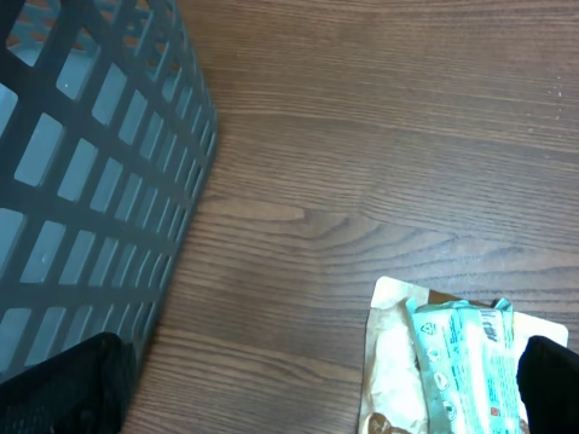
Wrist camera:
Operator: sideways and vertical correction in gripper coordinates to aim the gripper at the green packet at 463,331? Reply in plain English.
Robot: It's 0.108 metres right and 0.127 metres down.
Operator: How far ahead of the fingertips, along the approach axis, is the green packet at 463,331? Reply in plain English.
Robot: Around 0.149 metres forward.
